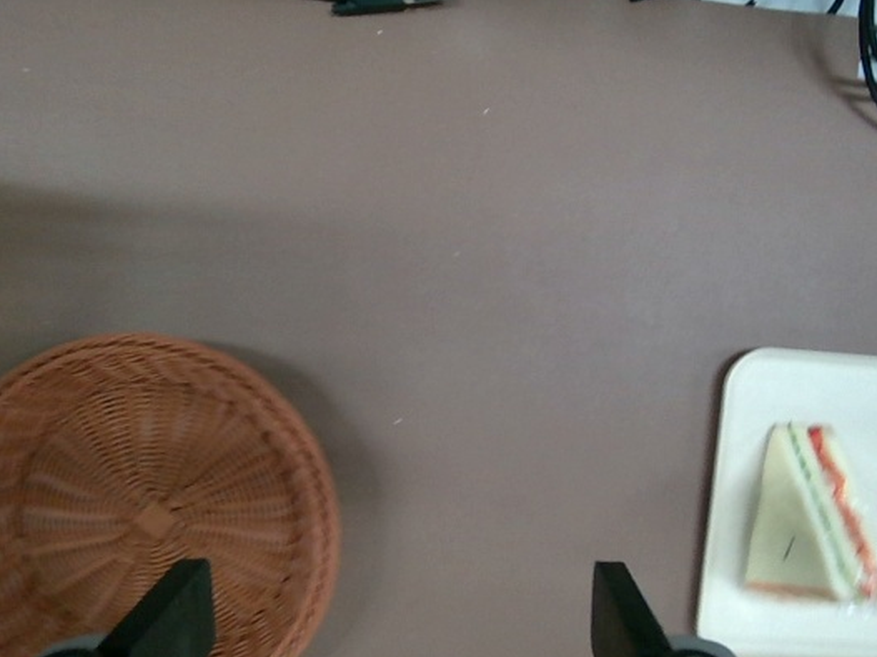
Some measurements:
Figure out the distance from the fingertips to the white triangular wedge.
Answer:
approximately 0.427 m
